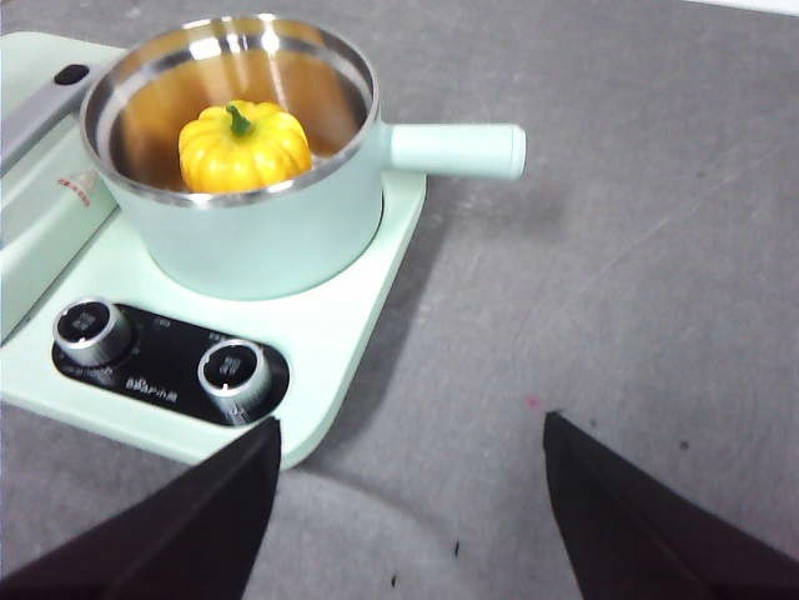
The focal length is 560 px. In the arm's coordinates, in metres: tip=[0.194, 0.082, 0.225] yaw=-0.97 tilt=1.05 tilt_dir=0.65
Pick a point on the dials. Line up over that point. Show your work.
Dials: at (232, 369)
Spot straight below the gripper: below the picture
Gap right in the picture: about -0.100 m
Gap up in the picture: about 0.095 m
Picture right, in the arm's axes = (cos(yaw), sin(yaw)) = (cos(-0.97), sin(-0.97)) = (0.565, -0.825)
Picture up, in the arm's axes = (-sin(yaw), cos(yaw)) = (0.825, 0.565)
Move = gap right * picture right + gap up * picture up = -0.100 * (0.565, -0.825) + 0.095 * (0.825, 0.565) = (0.022, 0.136) m
Target = tip + move = (0.194, 0.082) + (0.022, 0.136) = (0.216, 0.218) m
Distance to move = sqrt(0.022^2 + 0.136^2) = 0.138 m
Already lined up (within 0.02 m)? 0.138 >= 0.02, so no
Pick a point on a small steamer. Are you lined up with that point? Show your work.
Small steamer: at (250, 225)
Spot straight below the gripper: below the picture
Gap right in the picture: about -0.086 m
Gap up in the picture: about 0.149 m
Picture right, in the arm's axes = (cos(yaw), sin(yaw)) = (cos(-0.97), sin(-0.97)) = (0.565, -0.825)
Picture up, in the arm's axes = (-sin(yaw), cos(yaw)) = (0.825, 0.565)
Move = gap right * picture right + gap up * picture up = -0.086 * (0.565, -0.825) + 0.149 * (0.825, 0.565) = (0.074, 0.155) m
Target = tip + move = (0.194, 0.082) + (0.074, 0.155) = (0.268, 0.237) m
Distance to move = sqrt(0.074^2 + 0.155^2) = 0.172 m
Lined up (within 0.02 m)? 0.172 >= 0.02, so no
